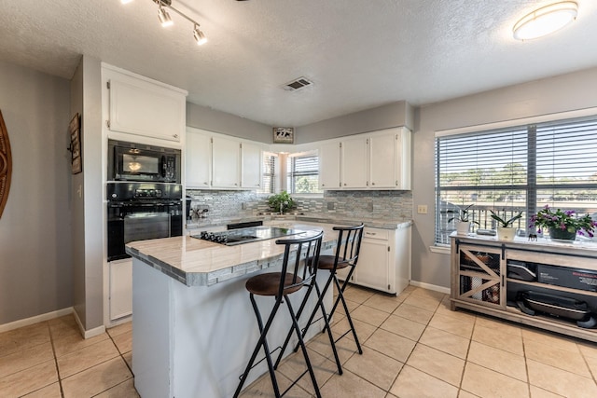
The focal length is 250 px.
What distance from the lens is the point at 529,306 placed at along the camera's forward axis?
2393 millimetres

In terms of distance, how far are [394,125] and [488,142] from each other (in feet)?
3.66

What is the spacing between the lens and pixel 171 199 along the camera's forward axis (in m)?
2.75

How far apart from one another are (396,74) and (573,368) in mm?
2821

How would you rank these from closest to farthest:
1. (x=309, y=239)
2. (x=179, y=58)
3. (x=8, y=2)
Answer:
(x=309, y=239), (x=8, y=2), (x=179, y=58)

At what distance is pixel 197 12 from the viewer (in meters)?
1.69

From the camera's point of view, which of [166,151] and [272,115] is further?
[272,115]

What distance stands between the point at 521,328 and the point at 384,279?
133 cm

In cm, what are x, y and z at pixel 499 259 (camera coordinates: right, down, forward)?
(203, 61, 253)

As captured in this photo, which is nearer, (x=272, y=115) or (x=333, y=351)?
(x=333, y=351)

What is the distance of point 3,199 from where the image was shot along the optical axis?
7.59ft

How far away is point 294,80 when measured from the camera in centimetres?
269

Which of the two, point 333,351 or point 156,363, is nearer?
point 156,363

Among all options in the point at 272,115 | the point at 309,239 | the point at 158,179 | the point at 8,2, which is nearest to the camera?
the point at 309,239

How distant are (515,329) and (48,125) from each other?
5069mm

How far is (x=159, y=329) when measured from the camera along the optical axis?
134 centimetres

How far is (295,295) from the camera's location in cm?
201

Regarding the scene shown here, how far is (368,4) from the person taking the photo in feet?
5.31

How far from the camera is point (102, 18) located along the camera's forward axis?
1.74 metres

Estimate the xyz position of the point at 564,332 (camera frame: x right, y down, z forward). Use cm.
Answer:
(235, 118, 221)

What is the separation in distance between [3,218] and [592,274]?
5285 millimetres

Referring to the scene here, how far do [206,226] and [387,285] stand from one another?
7.85ft

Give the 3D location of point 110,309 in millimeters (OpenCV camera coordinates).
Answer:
(-1794, 1059, 2383)
